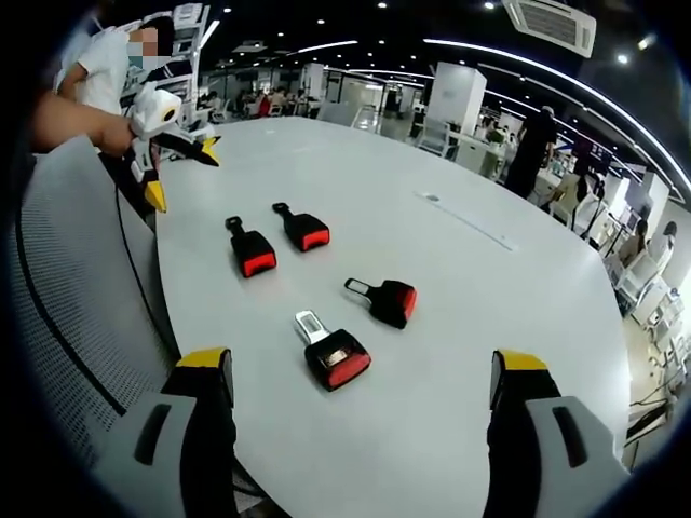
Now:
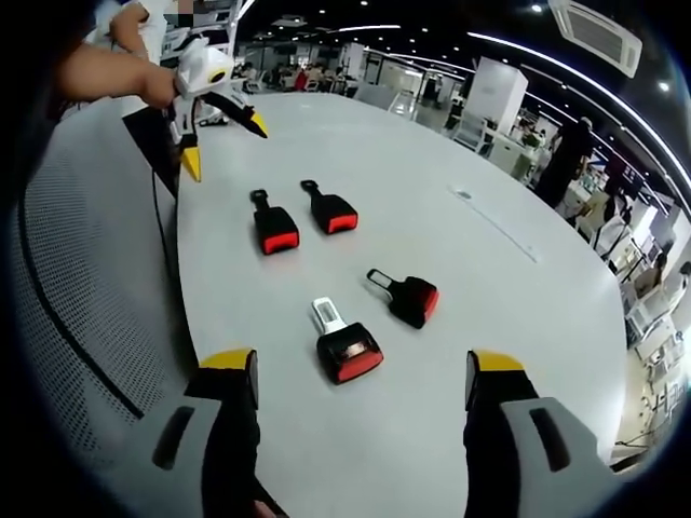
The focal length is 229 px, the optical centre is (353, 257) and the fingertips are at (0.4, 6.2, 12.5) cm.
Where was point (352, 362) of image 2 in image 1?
[341, 367]
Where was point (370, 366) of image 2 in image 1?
[360, 369]
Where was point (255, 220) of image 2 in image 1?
[232, 246]
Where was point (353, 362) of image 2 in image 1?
[342, 366]
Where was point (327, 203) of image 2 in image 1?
[299, 222]
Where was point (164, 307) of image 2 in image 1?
[150, 324]
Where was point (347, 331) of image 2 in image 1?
[332, 339]
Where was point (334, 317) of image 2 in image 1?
[318, 327]
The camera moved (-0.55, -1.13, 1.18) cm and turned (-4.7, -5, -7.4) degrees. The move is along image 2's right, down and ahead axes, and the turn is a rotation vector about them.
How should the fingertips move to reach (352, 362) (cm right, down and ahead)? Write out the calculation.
In image 1: (341, 367)
Lens distortion: small
Without the rotation = (341, 367) rotated by (4.7, 5, 7.4) degrees = (349, 343)
Parallax in y = 343 - 362 = -19 px
Pixels from centre = 343 - 257 = 86 px
Depth = (focal length · move down - pixels from centre · move ahead) / parallax = (229 · (-1.13) - 86 · 1.18) / (-19) = (-258.77 - 101.48) / (-19) = -360.25 / (-19) = 19.0 cm
Right of the camera ≈ -0.1 cm
Down from the camera ≈ 9.4 cm
From the fingertips = (right, down, depth) - fingertips = (-0.1, 9.4, 19.0) - (0.4, 6.2, 12.5) = (-0.5, 3.2, 6.5) cm
Would the fingertips close on that exact spot? no
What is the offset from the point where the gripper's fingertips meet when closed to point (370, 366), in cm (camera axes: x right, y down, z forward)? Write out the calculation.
In image 1: (360, 369)
Lens distortion: small
Without the rotation = (360, 369) rotated by (4.7, 5, 7.4) degrees = (367, 348)
Parallax in y = 348 - 366 = -18 px
Pixels from centre = 348 - 257 = 91 px
Depth = (focal length · move down - pixels from centre · move ahead) / parallax = (229 · (-1.13) - 91 · 1.18) / (-18) = (-258.77 - 107.38) / (-18) = -366.15 / (-18) = 20.3 cm
Right of the camera ≈ 1.7 cm
Down from the camera ≈ 10.6 cm
From the fingertips = (right, down, depth) - fingertips = (1.7, 10.6, 20.3) - (0.4, 6.2, 12.5) = (1.3, 4.4, 7.8) cm
Would the fingertips close on that exact spot? no
